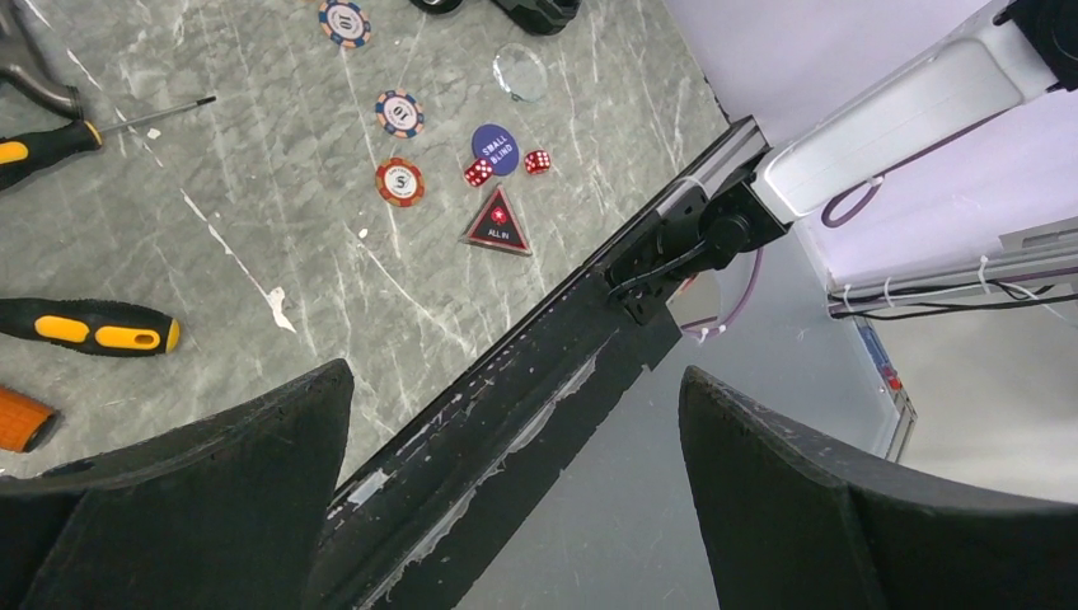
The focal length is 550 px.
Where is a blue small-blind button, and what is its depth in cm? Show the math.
Position in the image: (493, 148)
Edges: (481, 127), (511, 173)
Apparent size = √((511 - 481)² + (173 - 127)²) = 55 px
Real size ≈ 4.8 cm
Distance from the camera = focal length · real size / apparent size = 550 · 4.8 / 55 = 48.0 cm
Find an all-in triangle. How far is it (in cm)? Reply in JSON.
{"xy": [496, 224], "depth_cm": 47.7}
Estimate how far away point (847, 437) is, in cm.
77.3
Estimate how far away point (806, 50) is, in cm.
67.0
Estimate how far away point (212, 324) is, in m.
0.348
